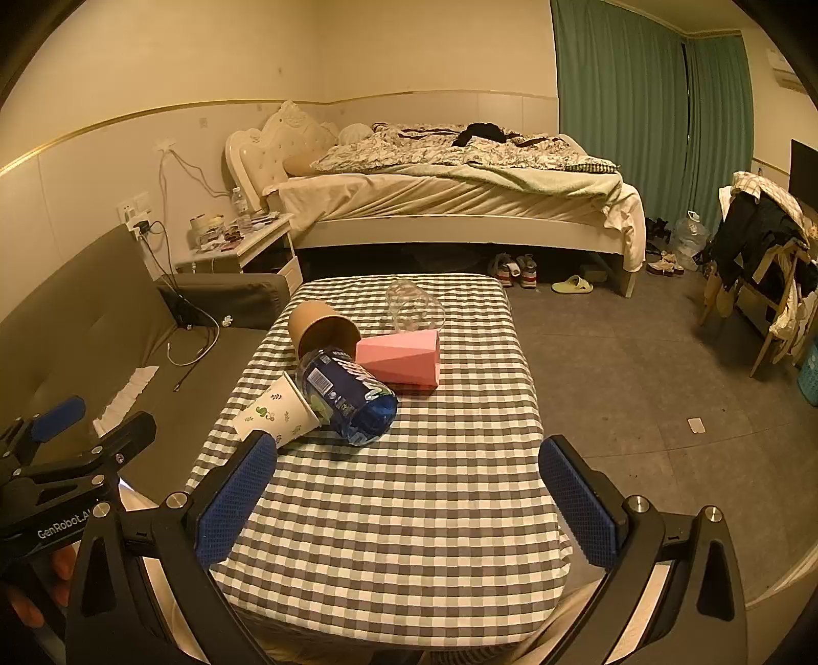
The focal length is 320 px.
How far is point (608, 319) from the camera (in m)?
1.288
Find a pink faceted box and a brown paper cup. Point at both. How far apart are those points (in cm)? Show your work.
Pink faceted box: pixel (402, 356), depth ≈ 35.0 cm
Brown paper cup: pixel (316, 326), depth ≈ 36.9 cm
Offset across the image ≈ 10.9 cm
Depth offset = 36.9 − 35.0 = 1.9 cm
Straight-line distance = √(offset across the image² + depth offset²) = √(10.9² + 1.9²) = 11.1 cm
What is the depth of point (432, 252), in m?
1.762
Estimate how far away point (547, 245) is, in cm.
135.2
